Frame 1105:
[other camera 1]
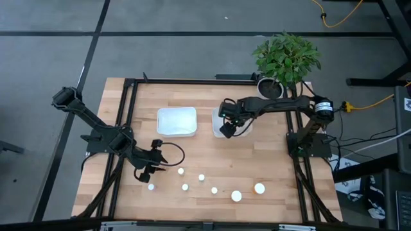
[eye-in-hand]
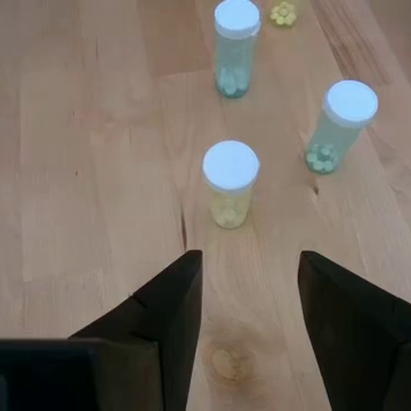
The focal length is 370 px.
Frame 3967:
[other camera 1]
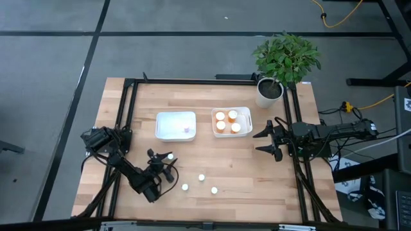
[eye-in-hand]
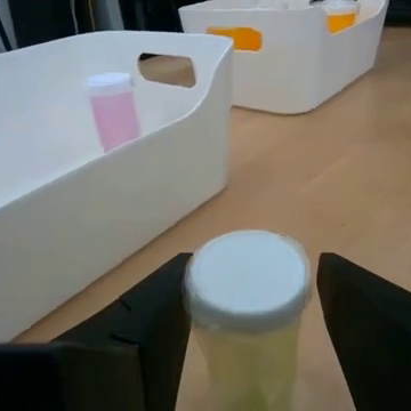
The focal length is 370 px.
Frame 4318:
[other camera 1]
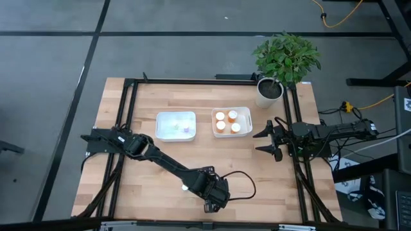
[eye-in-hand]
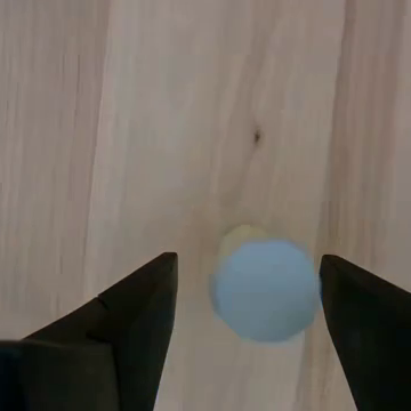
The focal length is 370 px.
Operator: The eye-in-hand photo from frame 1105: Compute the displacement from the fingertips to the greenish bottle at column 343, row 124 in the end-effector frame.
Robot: It needs 6cm right, 3cm up and 10cm forward.
